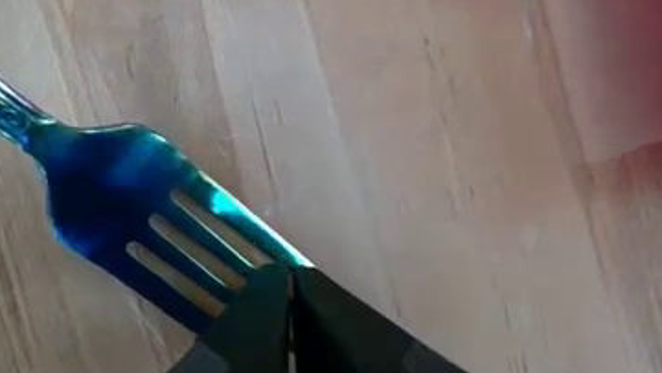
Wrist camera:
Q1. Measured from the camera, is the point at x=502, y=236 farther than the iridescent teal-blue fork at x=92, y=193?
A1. Yes

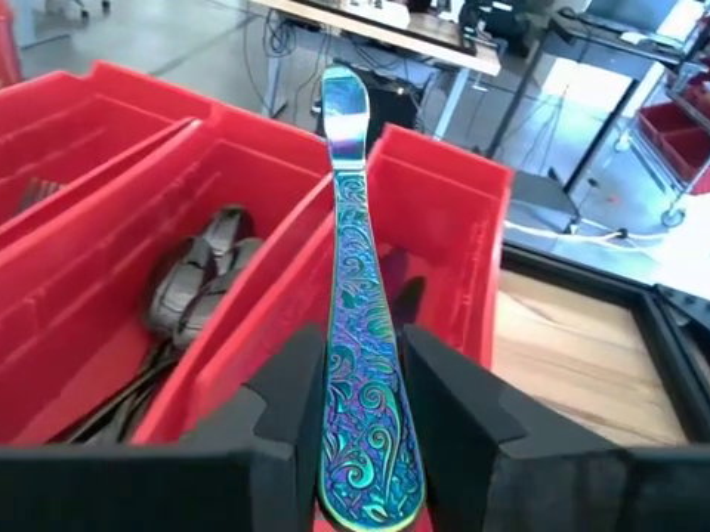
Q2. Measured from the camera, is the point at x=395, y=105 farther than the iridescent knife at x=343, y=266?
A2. Yes

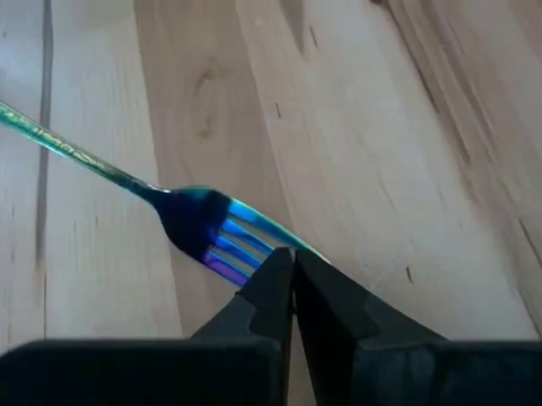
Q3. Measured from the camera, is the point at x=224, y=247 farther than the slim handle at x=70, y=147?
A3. No

